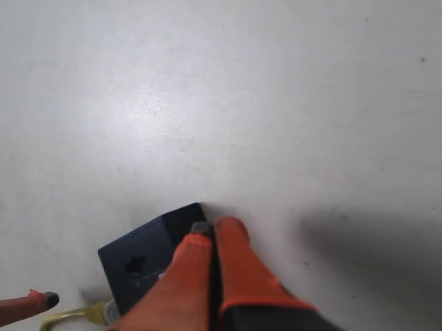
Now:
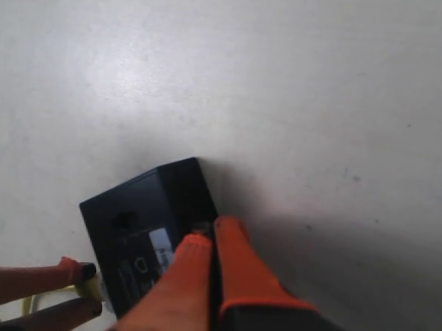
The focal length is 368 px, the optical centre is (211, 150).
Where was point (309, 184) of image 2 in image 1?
[303, 223]
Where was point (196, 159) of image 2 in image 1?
[199, 204]
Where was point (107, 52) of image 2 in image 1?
[121, 109]
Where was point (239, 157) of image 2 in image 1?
[239, 200]
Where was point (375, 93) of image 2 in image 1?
[352, 140]
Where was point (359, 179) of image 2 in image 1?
[345, 217]
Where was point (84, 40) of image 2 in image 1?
[101, 99]
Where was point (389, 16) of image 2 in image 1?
[357, 73]
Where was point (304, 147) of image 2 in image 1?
[295, 189]
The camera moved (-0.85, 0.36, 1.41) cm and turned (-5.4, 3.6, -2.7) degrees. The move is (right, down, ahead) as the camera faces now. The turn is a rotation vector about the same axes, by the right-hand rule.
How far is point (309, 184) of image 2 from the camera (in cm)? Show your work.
Match in image 1: (303, 223)
Lens distortion: small
Corrected for the turn = (303, 223) rotated by (5.4, -3.6, 2.7) degrees = (275, 190)
Parallax in x = 275 − 309 = -34 px
Pixels from centre = 275 − 211 = 64 px
Depth = (focal length × move right − pixels from centre × move ahead) / parallax = (368 × (-0.85) − 64 × 1.41) / (-34) = (-312.8 − 90.24) / (-34) = -403.04 / (-34) = 11.9 cm
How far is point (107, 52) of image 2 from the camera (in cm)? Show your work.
Match in image 1: (121, 109)
Lens distortion: small
Corrected for the turn = (121, 109) rotated by (5.4, -3.6, 2.7) degrees = (97, 67)
Parallax in y = 67 − 52 = 15 px
Pixels from centre = 67 − 150 = -83 px
Depth = (focal length × move down − pixels from centre × move ahead) / parallax = (368 × 0.36 − (-83) × 1.41) / 15 = (132.48 − (-117.03)) / 15 = 249.51 / 15 = 16.6 cm
